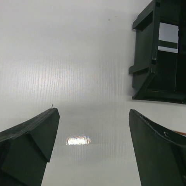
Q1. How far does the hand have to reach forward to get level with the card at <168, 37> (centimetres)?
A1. 20.6 centimetres

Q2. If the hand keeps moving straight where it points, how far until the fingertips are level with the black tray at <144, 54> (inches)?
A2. 5.3 inches

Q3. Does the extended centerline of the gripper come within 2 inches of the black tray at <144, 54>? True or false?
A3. false

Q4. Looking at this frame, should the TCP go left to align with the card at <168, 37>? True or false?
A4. false

